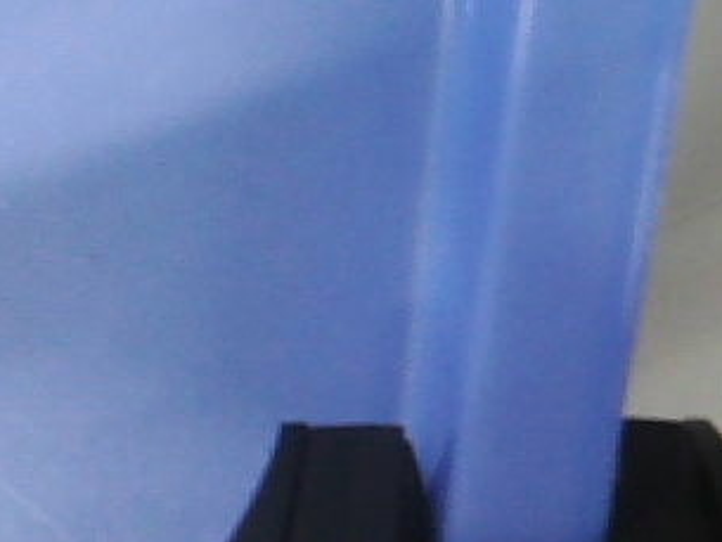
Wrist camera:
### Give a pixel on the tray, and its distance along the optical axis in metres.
x=86, y=131, 0.17 meters

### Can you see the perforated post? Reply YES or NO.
NO

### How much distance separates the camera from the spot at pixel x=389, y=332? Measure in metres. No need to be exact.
From where the picture was taken, the spot at pixel x=389, y=332 is about 0.17 meters away.

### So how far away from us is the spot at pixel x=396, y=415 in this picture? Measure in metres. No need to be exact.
The estimated depth of the spot at pixel x=396, y=415 from the camera is 0.17 meters.

